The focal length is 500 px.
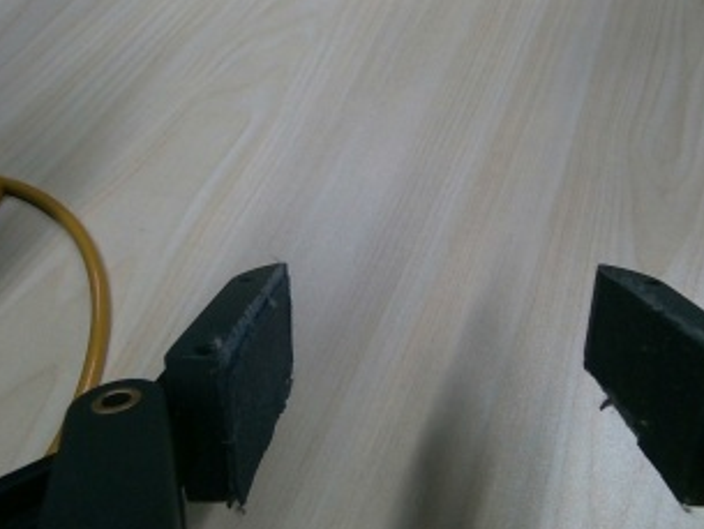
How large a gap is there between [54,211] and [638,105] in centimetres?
22.9

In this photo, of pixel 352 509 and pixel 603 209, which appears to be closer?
pixel 352 509

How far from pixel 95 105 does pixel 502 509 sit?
8.56 inches

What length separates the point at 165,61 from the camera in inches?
9.04

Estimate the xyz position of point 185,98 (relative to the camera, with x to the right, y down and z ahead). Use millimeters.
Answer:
(-69, -70, 218)

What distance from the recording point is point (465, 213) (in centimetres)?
17.8

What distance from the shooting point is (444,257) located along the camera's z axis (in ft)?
0.56

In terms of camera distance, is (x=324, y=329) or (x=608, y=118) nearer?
(x=324, y=329)

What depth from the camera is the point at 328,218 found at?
0.18m

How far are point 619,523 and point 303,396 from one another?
0.09m

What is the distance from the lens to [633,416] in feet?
0.27

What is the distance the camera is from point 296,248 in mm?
177

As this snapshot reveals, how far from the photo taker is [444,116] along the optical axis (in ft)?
0.66

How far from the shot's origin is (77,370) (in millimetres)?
163

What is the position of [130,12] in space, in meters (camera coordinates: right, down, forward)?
(-0.105, -0.120, 0.249)

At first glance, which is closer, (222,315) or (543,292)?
(222,315)

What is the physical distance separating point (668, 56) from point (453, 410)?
0.18 metres
